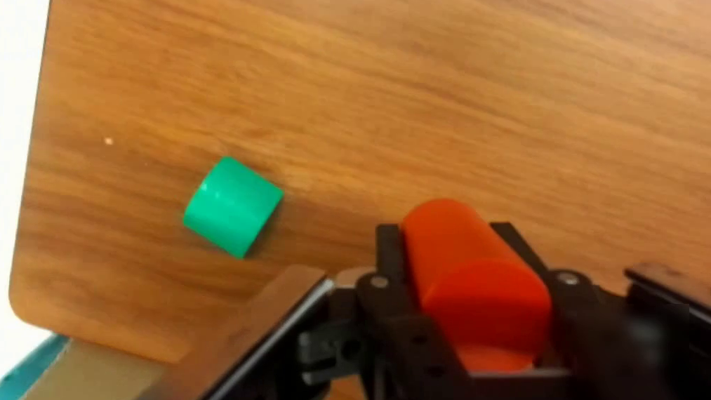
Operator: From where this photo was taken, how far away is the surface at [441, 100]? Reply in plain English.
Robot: The estimated depth of the surface at [441, 100] from the camera is 21.9 cm.
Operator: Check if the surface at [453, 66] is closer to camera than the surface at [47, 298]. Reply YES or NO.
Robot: YES
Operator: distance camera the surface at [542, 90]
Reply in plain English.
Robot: The distance from the camera to the surface at [542, 90] is 21.7 cm.
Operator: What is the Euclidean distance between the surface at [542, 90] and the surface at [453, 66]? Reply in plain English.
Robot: The distance from the surface at [542, 90] to the surface at [453, 66] is 3.9 cm.
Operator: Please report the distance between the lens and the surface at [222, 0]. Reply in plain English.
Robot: The z-distance from the camera to the surface at [222, 0] is 21.6 cm.
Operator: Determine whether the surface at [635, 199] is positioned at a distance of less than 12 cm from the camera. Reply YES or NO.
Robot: NO
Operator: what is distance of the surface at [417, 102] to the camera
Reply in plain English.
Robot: The surface at [417, 102] appears at a camera distance of 22.0 cm.
